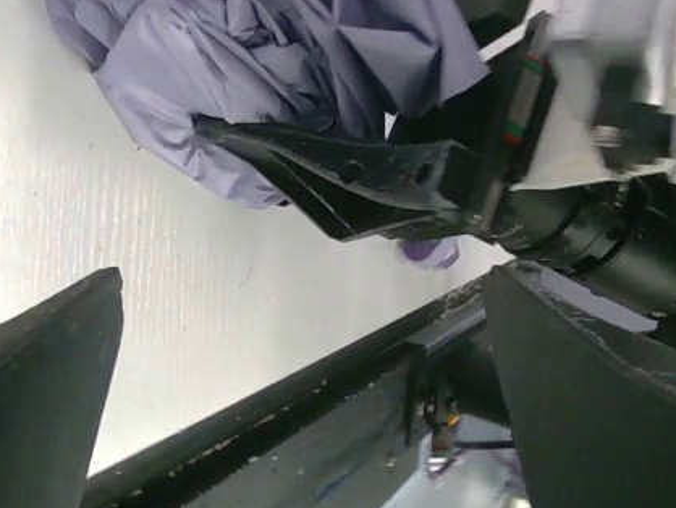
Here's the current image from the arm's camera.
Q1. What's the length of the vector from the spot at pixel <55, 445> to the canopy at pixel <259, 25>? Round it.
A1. 15 cm

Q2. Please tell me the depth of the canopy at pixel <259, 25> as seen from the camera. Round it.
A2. 20 cm

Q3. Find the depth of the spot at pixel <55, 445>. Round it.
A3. 11 cm

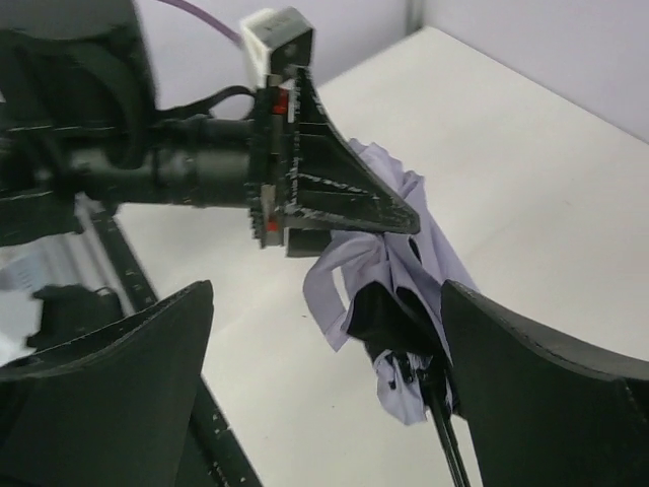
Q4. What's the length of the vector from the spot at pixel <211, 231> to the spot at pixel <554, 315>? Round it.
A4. 47 cm

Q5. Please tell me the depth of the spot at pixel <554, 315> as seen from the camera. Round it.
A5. 47 cm

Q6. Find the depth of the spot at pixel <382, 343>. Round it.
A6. 20 cm

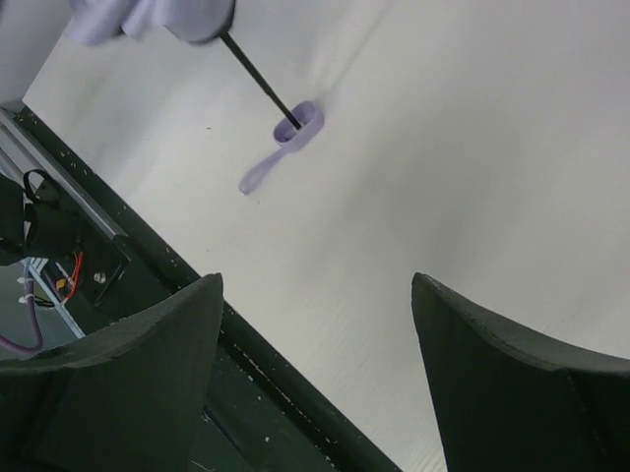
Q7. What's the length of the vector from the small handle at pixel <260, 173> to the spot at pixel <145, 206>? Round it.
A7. 16 cm

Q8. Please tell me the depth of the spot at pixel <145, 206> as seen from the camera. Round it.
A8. 48 cm

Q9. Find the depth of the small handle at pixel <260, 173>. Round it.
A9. 43 cm

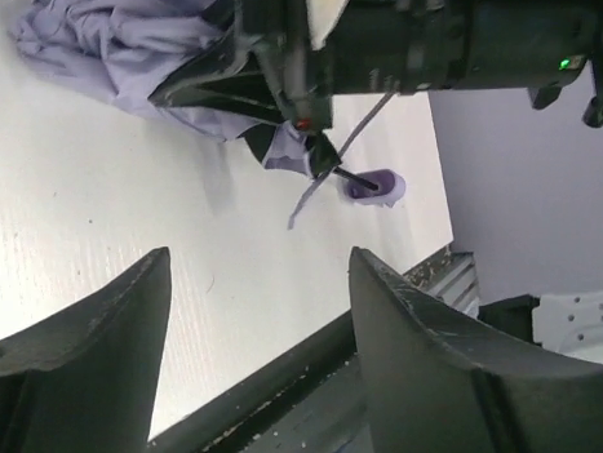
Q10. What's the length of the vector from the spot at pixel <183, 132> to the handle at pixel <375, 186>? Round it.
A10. 21 cm

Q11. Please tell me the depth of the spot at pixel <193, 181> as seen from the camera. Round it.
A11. 32 cm

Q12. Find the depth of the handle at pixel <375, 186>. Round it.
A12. 47 cm

